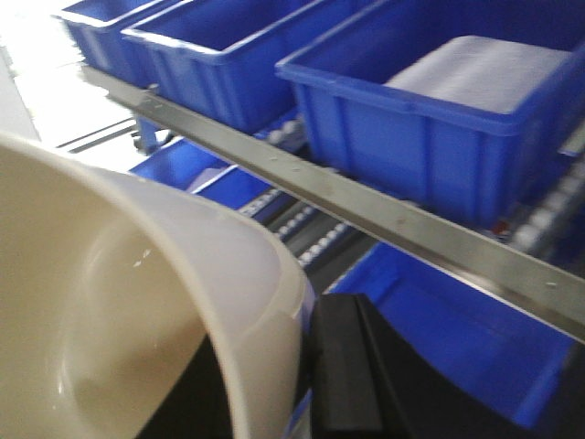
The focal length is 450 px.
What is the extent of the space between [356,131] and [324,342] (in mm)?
582

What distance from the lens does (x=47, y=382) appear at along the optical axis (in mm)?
164

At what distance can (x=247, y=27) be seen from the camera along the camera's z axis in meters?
1.164

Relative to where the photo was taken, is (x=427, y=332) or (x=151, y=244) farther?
(x=427, y=332)

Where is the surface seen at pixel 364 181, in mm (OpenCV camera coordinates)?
(116, -35, 716)

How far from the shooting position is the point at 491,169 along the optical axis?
1.750ft

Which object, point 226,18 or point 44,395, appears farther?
point 226,18

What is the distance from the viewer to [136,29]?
0.987 metres

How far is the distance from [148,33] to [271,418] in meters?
1.005

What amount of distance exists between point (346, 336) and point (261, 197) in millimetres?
1515

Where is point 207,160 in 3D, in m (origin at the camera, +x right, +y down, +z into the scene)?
(-0.334, -0.172, 1.803)

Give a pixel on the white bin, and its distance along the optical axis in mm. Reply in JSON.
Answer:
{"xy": [137, 303], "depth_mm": 166}

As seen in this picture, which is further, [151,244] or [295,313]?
[151,244]

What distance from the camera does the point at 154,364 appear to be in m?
0.166

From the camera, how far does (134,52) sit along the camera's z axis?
111.3 cm

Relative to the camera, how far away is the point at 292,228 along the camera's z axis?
1.489 meters

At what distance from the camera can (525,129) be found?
0.500 meters

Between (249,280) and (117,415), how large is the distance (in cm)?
9.8
